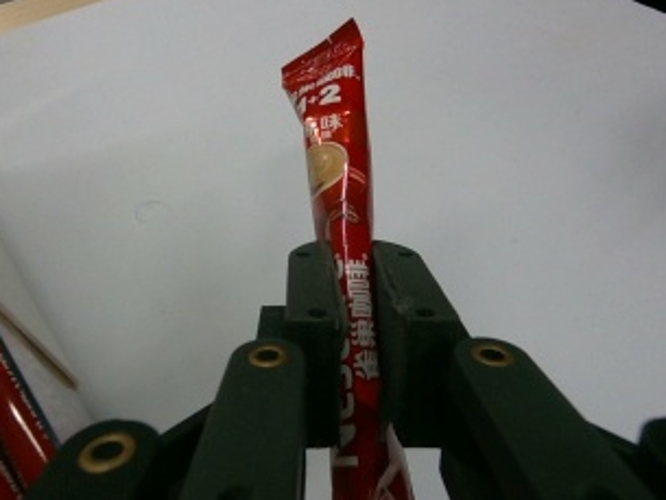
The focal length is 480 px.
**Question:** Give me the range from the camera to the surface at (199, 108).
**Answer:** Approx. 26.9 centimetres.

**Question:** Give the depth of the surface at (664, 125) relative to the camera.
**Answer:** Approx. 27.8 centimetres.

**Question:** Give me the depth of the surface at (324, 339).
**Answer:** Approx. 7.5 centimetres.

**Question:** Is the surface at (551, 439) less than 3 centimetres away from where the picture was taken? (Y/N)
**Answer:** N.

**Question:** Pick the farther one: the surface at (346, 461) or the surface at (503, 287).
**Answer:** The surface at (503, 287).

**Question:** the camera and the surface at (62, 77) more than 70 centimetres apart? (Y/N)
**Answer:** N.

